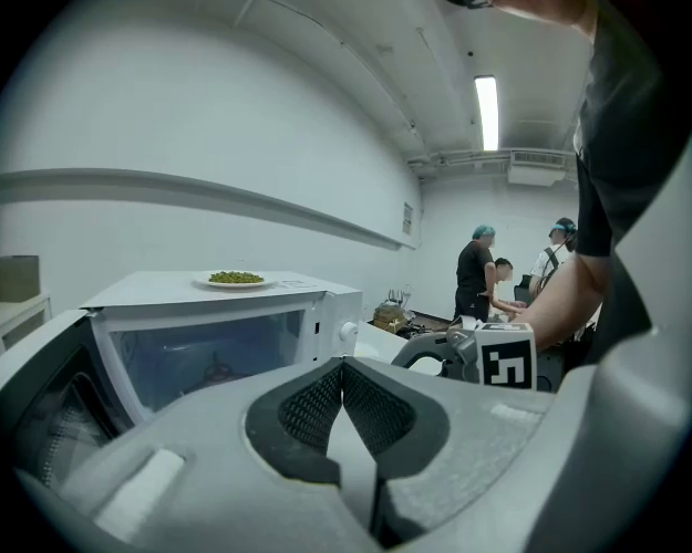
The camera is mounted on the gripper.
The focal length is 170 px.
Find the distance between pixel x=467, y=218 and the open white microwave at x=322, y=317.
Estimated: 3.77 m.

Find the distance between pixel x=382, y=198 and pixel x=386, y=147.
Estimated: 0.91 m.

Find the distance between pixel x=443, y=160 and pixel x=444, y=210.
Estimated: 1.13 m.

